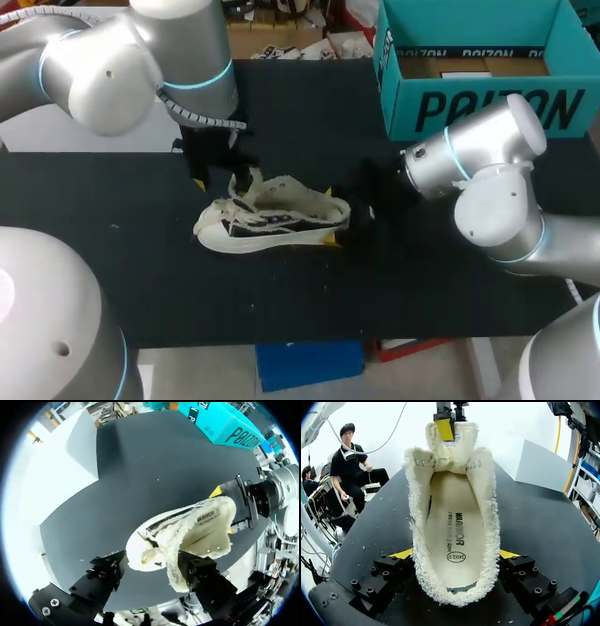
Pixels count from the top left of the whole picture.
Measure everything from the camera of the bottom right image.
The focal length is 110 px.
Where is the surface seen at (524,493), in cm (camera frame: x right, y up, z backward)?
(19.4, 5.3, -23.8)

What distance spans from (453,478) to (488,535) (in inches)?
4.06

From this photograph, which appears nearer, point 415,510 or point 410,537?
point 415,510

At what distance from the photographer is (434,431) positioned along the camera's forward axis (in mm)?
126

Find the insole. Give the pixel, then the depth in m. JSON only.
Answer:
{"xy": [454, 524], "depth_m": 0.123}

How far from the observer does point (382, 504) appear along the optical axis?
7.60 inches

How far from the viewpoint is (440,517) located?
12.9cm

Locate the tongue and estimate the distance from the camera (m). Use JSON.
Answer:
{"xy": [447, 447], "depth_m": 0.144}

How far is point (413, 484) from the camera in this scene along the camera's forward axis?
8.9 centimetres

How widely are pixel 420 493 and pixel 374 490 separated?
213.4 centimetres

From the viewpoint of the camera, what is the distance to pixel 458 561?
0.308ft

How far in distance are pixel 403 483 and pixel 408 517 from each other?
0.448 feet

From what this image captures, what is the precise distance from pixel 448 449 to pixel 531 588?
0.594 ft

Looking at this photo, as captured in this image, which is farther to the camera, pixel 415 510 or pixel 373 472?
pixel 373 472

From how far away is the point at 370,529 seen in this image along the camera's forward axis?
0.143 m

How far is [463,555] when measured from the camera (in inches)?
3.84

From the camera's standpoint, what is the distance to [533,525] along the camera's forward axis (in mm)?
154

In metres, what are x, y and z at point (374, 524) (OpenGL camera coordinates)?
(-0.126, -0.018, -0.152)

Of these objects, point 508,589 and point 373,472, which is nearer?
point 508,589
